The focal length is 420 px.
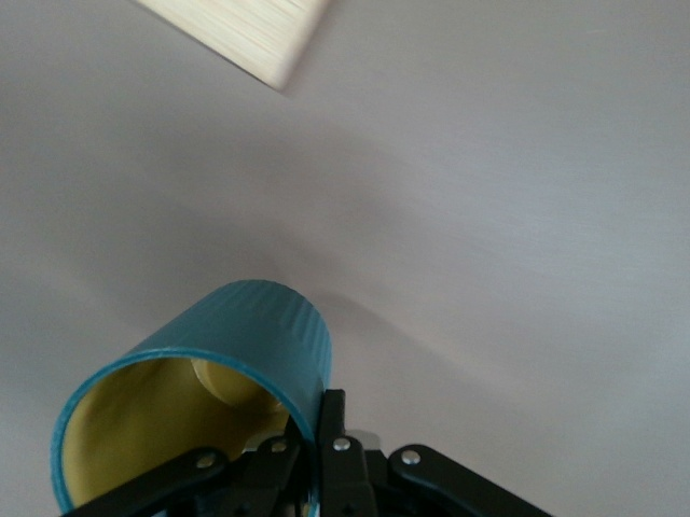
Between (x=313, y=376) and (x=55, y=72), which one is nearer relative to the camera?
(x=313, y=376)

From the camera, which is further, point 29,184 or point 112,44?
point 29,184

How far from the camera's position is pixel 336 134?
23.8 centimetres

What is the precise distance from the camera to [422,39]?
0.224 meters

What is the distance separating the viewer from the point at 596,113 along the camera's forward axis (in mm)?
225

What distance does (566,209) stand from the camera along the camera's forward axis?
23.7 centimetres

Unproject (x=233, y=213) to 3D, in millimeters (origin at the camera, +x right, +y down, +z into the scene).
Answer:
(-69, -28, 253)

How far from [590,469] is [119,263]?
1.094ft

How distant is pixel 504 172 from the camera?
0.235 meters

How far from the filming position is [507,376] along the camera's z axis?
0.857 feet

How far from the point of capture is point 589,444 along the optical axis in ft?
0.874

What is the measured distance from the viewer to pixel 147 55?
0.236 metres

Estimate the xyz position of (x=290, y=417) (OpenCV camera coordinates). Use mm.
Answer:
(-18, 51, 134)

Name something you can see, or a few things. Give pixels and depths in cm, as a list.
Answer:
- board (243, 32): 22.5 cm

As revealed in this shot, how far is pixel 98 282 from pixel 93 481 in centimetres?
16.9

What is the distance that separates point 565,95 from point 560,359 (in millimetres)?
155

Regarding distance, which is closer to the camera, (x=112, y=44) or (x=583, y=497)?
(x=112, y=44)

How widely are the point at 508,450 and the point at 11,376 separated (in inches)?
13.56
